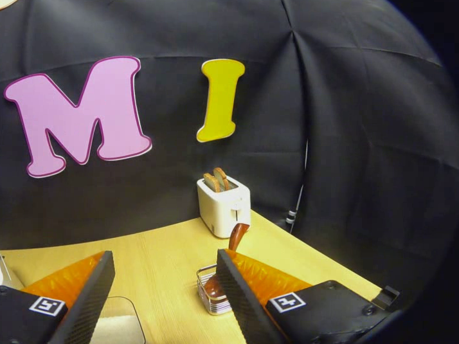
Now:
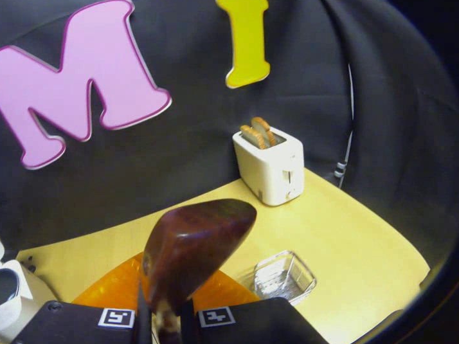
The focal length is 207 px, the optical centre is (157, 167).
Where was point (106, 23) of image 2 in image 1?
[118, 77]
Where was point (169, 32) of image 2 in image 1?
[162, 92]
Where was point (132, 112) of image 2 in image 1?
[122, 150]
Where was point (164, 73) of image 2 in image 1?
[151, 122]
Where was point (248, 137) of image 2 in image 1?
[208, 183]
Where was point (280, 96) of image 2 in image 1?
[241, 152]
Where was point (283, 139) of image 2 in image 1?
[236, 186]
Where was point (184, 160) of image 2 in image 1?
[154, 193]
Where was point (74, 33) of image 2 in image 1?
[94, 79]
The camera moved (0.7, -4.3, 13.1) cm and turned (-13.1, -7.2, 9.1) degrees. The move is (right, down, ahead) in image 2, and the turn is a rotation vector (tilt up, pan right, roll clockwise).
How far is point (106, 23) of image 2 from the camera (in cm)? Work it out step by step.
Match in image 1: (118, 77)
Lens distortion: too large to triangulate
Depth ≈ 28.7 cm
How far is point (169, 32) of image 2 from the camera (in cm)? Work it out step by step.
Match in image 1: (162, 92)
Lens distortion: too large to triangulate
Depth ≈ 33.1 cm
